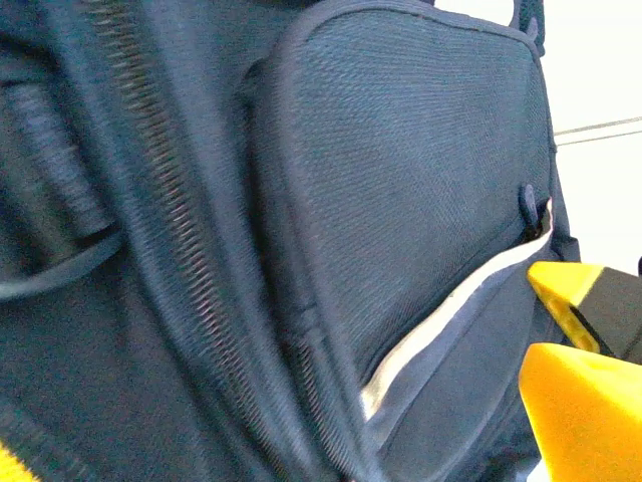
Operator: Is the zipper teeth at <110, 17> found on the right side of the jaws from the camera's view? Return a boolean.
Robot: false
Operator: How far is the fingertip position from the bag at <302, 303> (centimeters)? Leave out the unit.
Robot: 1.8
